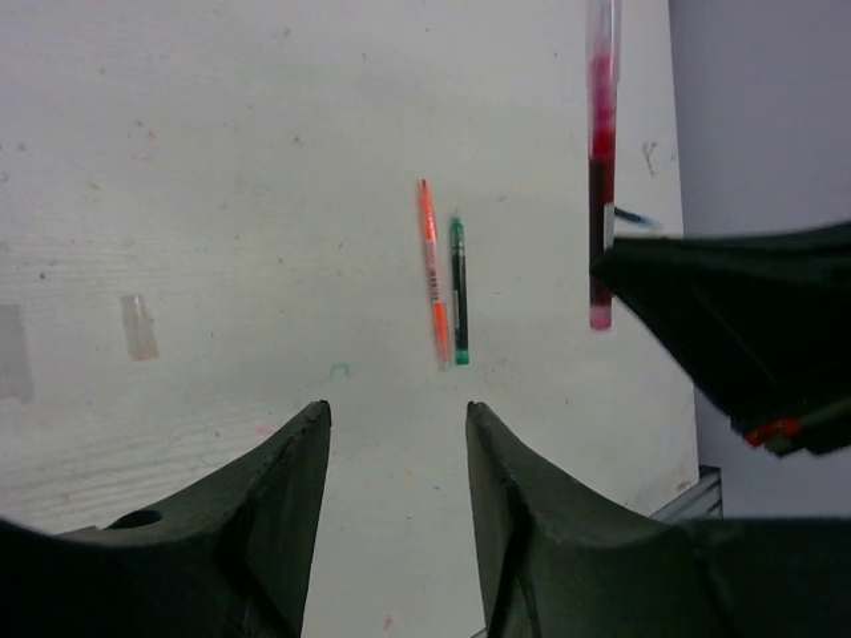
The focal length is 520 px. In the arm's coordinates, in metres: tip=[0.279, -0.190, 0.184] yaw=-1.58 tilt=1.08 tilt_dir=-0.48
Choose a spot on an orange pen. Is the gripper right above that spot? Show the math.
Orange pen: at (430, 231)
Where the gripper would land: (204, 384)
Gap right in the picture ≈ 0.159 m
Gap up in the picture ≈ 0.108 m
Picture right, in the arm's axes = (cos(yaw), sin(yaw)) = (cos(-1.58), sin(-1.58)) = (-0.009, -1.000)
Picture up, in the arm's axes = (-sin(yaw), cos(yaw)) = (1.000, -0.009)
Move = gap right × picture right + gap up × picture up = 0.159 × (-0.009, -1.000) + 0.108 × (1.000, -0.009) = (0.107, -0.160) m
New position = tip + move = (0.279, -0.190) + (0.107, -0.160) = (0.386, -0.350) m
Distance to move = √(0.107² + (-0.160)²) = 0.192 m
Lined up (within 0.02 m)? 0.192 ≥ 0.02, so no
